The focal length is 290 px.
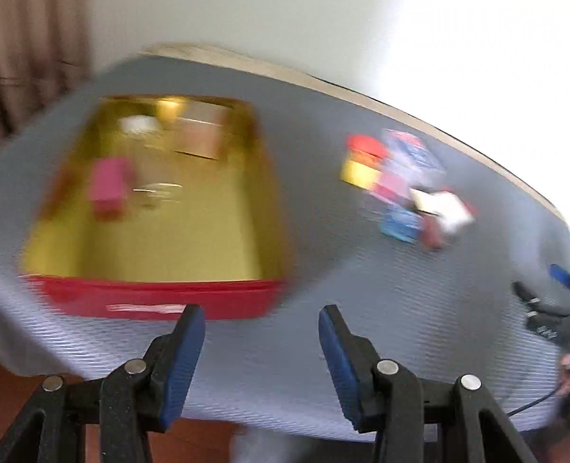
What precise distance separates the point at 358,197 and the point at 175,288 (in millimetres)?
251

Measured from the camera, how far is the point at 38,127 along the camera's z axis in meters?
0.292

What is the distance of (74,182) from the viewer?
0.697ft

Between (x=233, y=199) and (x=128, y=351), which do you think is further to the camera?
(x=233, y=199)

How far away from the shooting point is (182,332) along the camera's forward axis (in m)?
0.089

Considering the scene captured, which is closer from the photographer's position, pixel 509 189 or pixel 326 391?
pixel 326 391

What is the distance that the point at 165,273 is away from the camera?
0.750 feet

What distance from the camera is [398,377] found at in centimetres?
7.1

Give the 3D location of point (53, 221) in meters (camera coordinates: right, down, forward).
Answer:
(-0.181, -0.008, 0.178)

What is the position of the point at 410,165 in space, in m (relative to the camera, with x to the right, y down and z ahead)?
(0.176, -0.091, 0.376)

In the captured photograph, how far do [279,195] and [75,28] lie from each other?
766 millimetres

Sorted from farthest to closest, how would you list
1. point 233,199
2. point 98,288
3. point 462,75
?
1. point 462,75
2. point 233,199
3. point 98,288

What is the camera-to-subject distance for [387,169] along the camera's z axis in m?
0.369

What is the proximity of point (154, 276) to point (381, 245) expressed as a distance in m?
0.233

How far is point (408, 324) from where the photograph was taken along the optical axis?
25.8 cm

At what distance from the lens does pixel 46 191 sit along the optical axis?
0.239 metres

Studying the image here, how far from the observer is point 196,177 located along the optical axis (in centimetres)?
29.9

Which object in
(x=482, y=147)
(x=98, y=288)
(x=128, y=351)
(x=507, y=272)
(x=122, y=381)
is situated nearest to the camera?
(x=122, y=381)

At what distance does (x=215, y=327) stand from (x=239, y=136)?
0.223 m

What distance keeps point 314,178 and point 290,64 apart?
15.31 inches

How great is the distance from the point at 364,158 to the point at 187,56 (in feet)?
1.431

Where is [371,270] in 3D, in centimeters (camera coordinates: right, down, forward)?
(8.9, 3.9, 28.7)

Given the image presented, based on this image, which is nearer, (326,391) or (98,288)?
(98,288)
